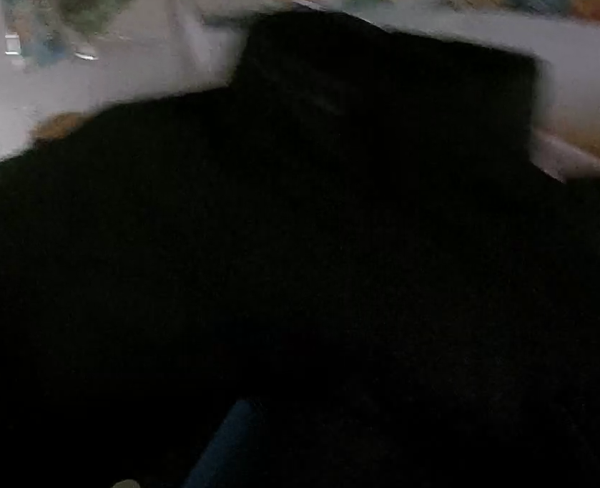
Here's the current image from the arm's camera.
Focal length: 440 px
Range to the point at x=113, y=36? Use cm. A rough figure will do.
It's roughly 54 cm from the lens.
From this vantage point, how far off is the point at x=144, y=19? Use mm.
Depth: 496 mm.
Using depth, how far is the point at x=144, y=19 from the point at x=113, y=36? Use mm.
approx 80 mm
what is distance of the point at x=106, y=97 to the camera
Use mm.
Roughly 625 mm from the viewpoint.
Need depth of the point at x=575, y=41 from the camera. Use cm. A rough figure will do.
Around 28 cm.
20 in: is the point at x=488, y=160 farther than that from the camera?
no
